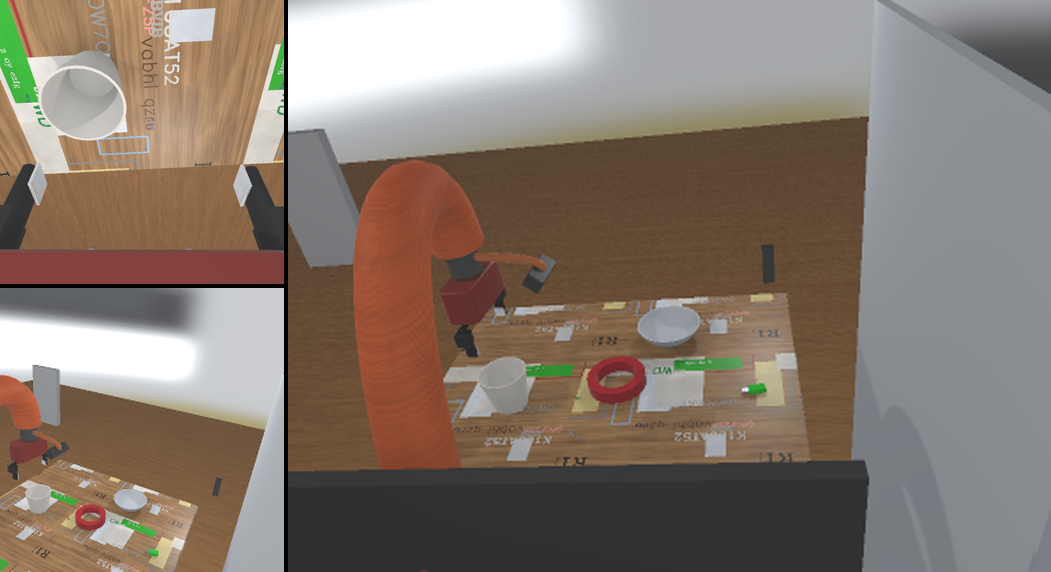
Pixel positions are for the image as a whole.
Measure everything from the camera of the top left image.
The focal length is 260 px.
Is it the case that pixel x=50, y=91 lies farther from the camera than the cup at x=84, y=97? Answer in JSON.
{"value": false}
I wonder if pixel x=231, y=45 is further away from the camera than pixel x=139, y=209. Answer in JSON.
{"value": false}
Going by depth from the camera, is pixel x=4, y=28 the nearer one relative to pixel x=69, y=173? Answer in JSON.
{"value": true}
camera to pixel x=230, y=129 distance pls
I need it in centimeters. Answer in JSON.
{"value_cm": 38.5}
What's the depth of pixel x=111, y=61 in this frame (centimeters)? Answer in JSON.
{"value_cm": 31.1}
